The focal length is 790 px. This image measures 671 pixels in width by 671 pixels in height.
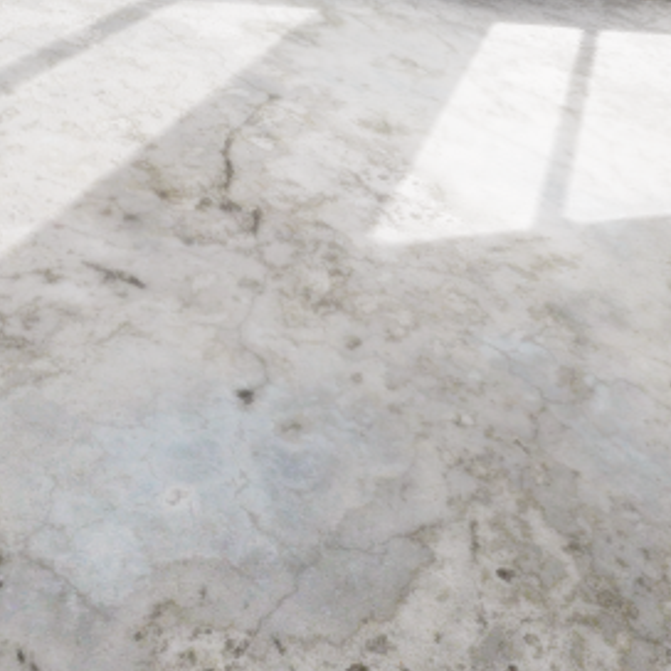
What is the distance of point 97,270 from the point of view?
8.11ft

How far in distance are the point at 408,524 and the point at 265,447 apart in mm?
424

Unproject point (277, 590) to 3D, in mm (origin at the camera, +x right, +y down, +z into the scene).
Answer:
(-128, 583, 1750)

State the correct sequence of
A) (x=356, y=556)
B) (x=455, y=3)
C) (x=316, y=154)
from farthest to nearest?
(x=455, y=3) > (x=316, y=154) > (x=356, y=556)

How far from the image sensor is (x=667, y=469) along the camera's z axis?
7.76 feet

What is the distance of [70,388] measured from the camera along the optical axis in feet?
6.81

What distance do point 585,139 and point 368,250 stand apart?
6.35 ft

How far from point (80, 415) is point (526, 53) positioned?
13.4 ft

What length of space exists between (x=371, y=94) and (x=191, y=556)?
283cm

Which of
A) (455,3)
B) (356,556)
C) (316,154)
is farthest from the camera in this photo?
(455,3)

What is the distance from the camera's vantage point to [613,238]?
11.3ft

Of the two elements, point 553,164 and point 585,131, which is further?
point 585,131

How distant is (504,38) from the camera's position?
205 inches

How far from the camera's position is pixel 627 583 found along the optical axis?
1988 millimetres

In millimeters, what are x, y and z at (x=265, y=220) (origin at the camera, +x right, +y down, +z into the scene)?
(-246, -400, 2903)

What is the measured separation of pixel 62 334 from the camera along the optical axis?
7.30ft

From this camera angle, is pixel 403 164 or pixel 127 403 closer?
pixel 127 403

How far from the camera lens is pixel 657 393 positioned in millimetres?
2656

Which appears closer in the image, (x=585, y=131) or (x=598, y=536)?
(x=598, y=536)

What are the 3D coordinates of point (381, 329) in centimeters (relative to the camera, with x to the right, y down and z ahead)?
(15, -1, 257)

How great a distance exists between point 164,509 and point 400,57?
3342mm

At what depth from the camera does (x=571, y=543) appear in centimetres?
205

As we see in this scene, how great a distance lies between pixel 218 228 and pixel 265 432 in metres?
0.96
